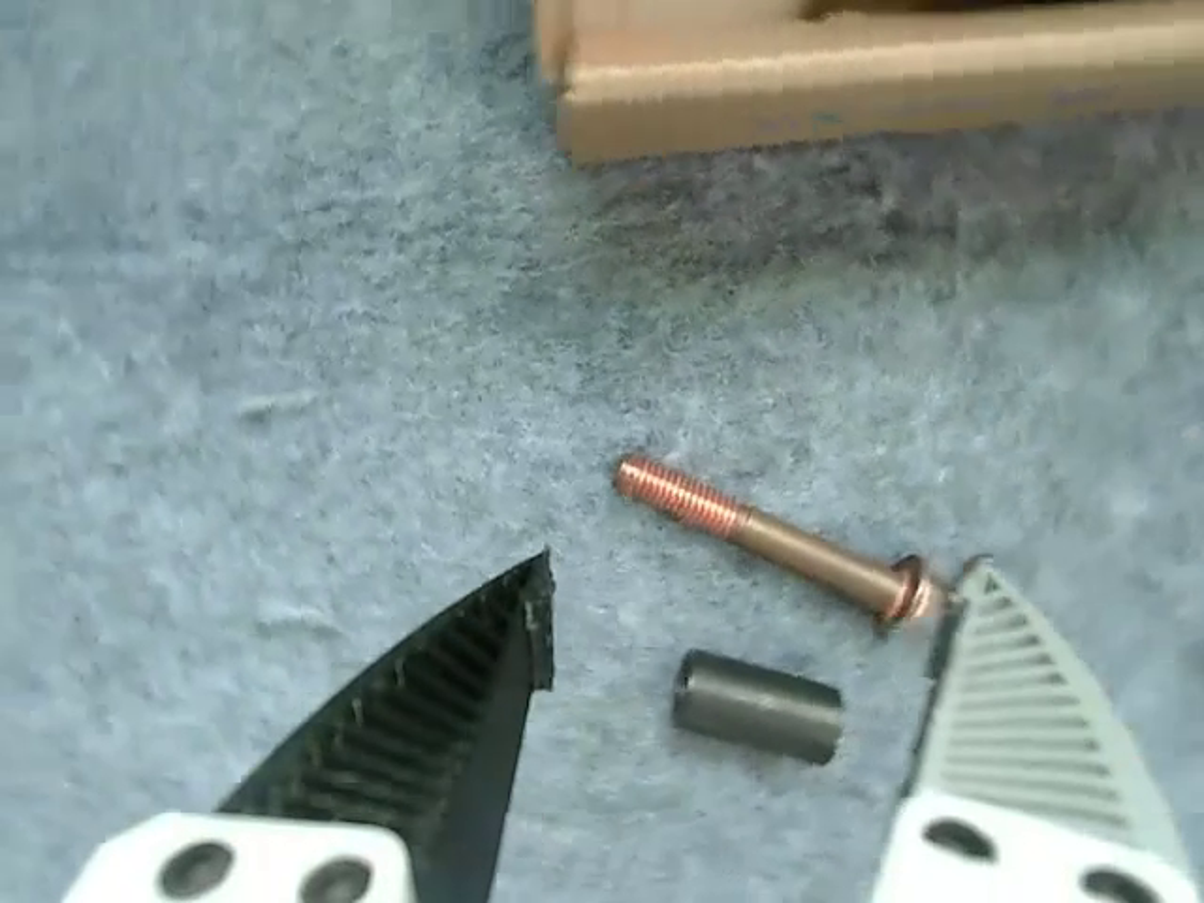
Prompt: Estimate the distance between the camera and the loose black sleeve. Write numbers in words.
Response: eighteen centimetres

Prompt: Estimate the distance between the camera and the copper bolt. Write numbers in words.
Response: eighteen centimetres

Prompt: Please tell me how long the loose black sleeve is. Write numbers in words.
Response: four centimetres

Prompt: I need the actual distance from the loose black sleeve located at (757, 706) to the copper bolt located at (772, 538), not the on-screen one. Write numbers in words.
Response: four centimetres

